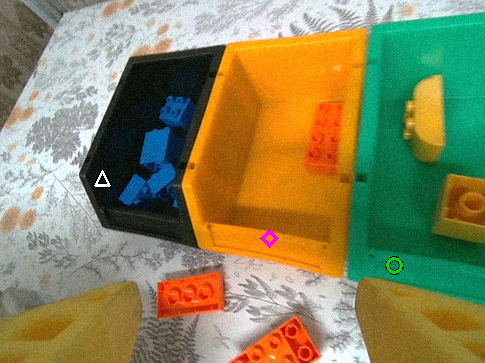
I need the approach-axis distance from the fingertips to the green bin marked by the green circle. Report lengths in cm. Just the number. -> 7.4
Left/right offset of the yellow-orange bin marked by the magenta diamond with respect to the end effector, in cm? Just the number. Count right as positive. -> 1.8
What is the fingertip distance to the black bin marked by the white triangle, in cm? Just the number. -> 24.6
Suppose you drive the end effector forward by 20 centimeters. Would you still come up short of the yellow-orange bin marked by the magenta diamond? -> no
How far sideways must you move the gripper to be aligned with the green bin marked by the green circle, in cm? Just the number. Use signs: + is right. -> 9.3
